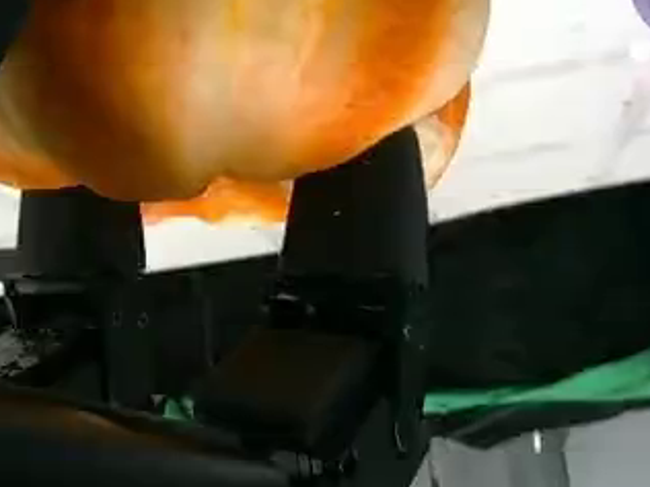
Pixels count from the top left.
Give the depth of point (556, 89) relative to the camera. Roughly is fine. Approximately 29 cm.
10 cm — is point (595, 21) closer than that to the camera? No.
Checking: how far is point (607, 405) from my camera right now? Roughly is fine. Approximately 91 cm.
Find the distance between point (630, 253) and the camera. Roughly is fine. Approximately 72 cm.
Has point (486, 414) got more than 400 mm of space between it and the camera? Yes.
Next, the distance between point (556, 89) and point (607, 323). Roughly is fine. Approximately 46 cm.
